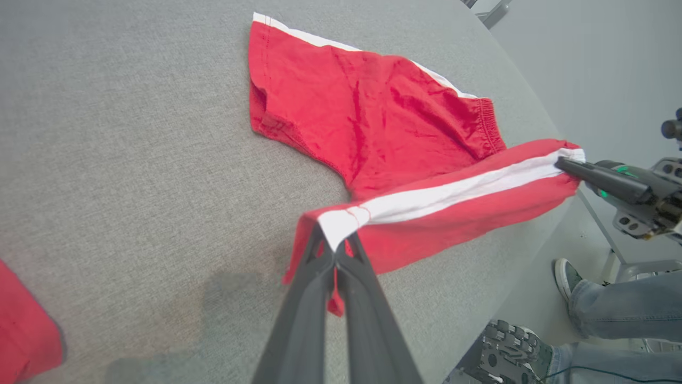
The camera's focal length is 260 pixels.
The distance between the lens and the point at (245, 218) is 20.0 cm.
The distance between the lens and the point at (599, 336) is 78.6 cm.
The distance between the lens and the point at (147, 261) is 16.8 cm.
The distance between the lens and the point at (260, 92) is 24.0 cm.
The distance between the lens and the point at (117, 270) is 16.0 cm.
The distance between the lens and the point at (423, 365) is 23.4 cm.
